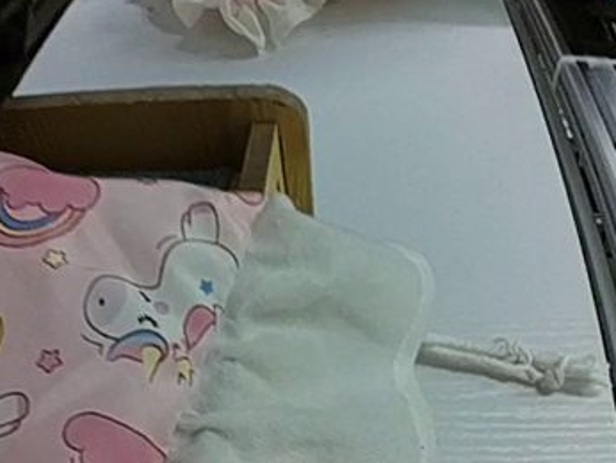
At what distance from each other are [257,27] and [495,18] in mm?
192

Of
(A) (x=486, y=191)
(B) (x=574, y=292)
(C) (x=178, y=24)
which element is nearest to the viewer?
(B) (x=574, y=292)

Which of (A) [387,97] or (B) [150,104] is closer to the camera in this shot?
(B) [150,104]

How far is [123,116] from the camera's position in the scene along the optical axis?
23.9 cm

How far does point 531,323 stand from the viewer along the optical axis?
278 mm

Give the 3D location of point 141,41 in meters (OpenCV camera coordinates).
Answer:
(-0.131, -0.151, 0.454)

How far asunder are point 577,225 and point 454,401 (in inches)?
5.28

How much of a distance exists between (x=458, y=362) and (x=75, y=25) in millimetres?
420

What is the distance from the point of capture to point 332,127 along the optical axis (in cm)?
37.3

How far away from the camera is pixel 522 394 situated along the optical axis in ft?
0.83

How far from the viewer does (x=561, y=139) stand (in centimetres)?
36.1

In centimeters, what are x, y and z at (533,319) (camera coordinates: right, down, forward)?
(10.9, 4.2, 27.9)

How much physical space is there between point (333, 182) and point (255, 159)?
0.11 m

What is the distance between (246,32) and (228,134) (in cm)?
19.3

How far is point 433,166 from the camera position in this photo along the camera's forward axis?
34.8 cm

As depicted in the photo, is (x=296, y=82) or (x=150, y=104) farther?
(x=296, y=82)

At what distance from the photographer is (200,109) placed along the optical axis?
0.24 meters

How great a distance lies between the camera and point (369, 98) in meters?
0.39

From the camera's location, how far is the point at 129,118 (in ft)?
0.79

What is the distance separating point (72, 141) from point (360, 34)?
0.26 m

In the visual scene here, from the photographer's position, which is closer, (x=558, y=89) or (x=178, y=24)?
(x=558, y=89)

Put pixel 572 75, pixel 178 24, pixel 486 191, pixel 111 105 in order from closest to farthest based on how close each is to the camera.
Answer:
pixel 111 105 < pixel 486 191 < pixel 572 75 < pixel 178 24

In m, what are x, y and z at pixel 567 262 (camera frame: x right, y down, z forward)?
(0.136, 0.015, 0.299)
